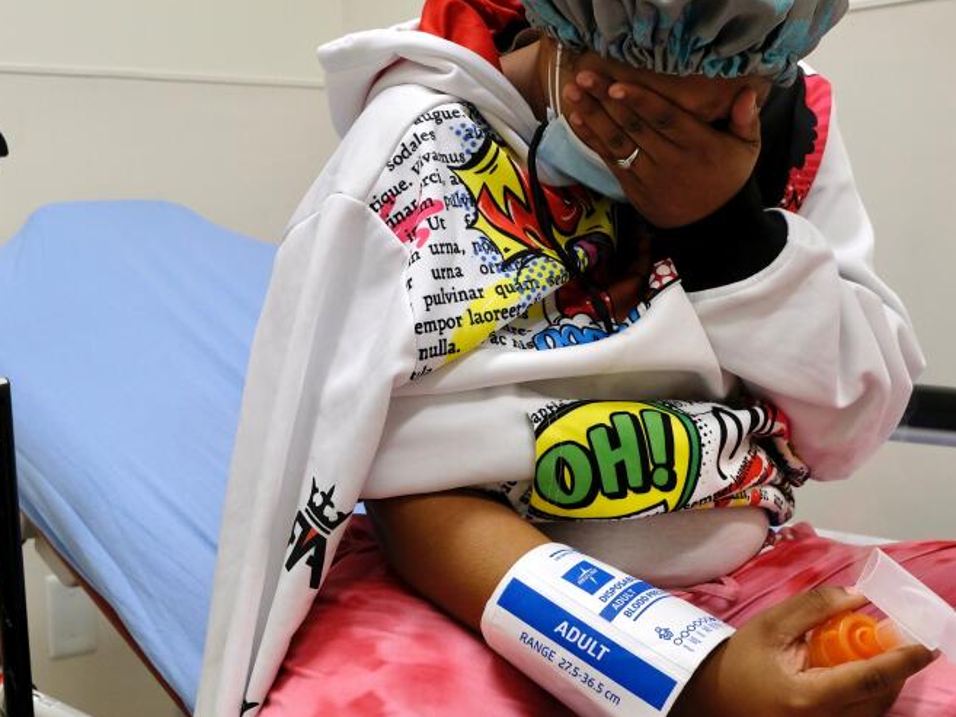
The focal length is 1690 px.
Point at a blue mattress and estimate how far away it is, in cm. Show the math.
Location: (120, 396)
Edges: (89, 204), (186, 707)
Apparent size = sqrt((186 - 89)^2 + (707 - 204)^2) = 512 px
True size ≈ 51.2 cm
Distance from the camera = focal length * true size / apparent size = 1690 * 51.2 / 512 = 169.0 cm
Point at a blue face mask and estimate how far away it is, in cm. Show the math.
Location: (572, 149)
Edges: (553, 54), (601, 195)
Apparent size = sqrt((601 - 553)^2 + (195 - 54)^2) = 149 px
True size ≈ 10.4 cm
Distance from the camera = focal length * true size / apparent size = 1690 * 10.4 / 149 = 118.0 cm
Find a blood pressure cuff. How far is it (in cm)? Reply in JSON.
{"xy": [604, 647], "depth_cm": 97.6}
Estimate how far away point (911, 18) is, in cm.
171.0
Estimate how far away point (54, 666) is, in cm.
219.9
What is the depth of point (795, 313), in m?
1.164
